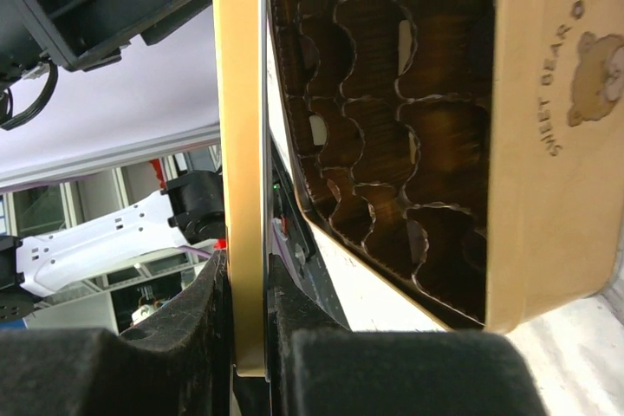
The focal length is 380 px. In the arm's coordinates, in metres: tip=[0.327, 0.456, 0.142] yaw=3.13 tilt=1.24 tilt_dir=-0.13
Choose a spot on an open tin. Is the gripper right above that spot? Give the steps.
Open tin: at (538, 173)
Spot straight below the gripper: (410, 214)
Error right in the image: about 0.035 m
Error up in the image: about 0.046 m
Image right, in the arm's axes = (cos(yaw), sin(yaw)) = (cos(3.13), sin(3.13)) = (-1.000, 0.012)
Image up, in the arm's axes = (-sin(yaw), cos(yaw)) = (-0.012, -1.000)
Move = error right * image right + error up * image up = 0.035 * (-1.000, 0.012) + 0.046 * (-0.012, -1.000) = (-0.036, -0.046) m
Target = tip + move = (0.327, 0.456) + (-0.036, -0.046) = (0.291, 0.410) m
Distance to move = sqrt((-0.036)^2 + (-0.046)^2) = 0.058 m
Lined up (within 0.02 m)? 0.058 >= 0.02, so no
